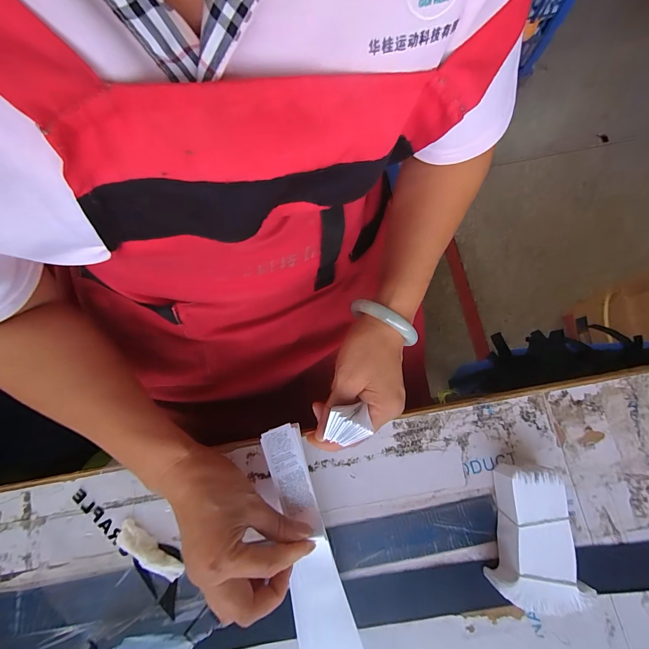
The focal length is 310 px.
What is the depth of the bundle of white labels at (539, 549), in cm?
28.9
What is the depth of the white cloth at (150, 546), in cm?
30.0
